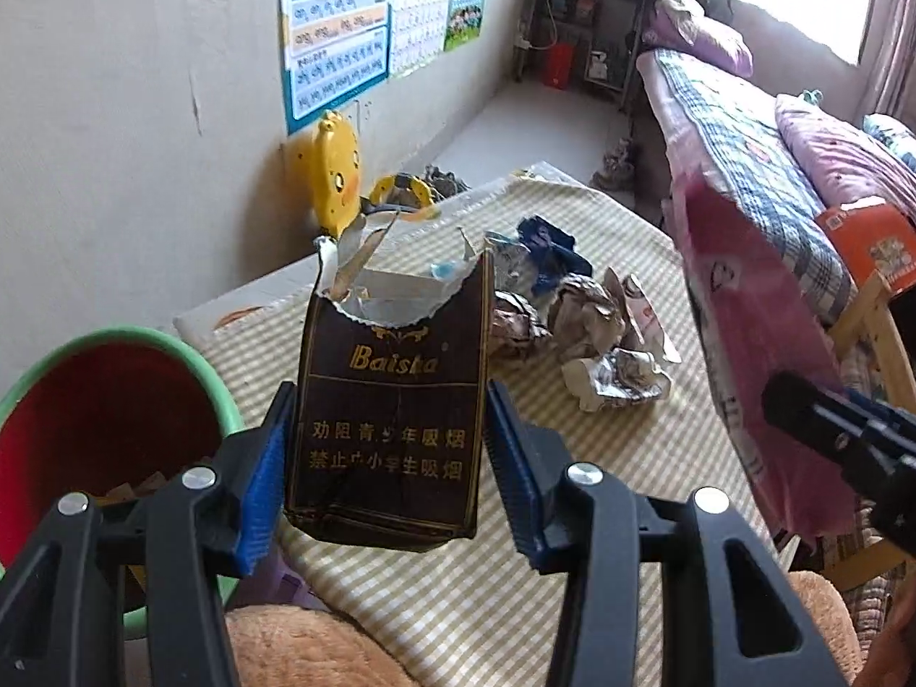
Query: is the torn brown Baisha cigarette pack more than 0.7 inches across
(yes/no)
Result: yes
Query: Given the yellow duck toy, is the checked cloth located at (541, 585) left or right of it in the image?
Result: right
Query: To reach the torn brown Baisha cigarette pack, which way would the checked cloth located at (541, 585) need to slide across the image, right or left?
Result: left
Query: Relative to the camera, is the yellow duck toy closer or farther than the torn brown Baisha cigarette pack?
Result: farther
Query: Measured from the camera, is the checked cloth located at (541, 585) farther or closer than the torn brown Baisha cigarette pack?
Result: farther
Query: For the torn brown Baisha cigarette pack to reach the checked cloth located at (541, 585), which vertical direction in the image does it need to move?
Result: down
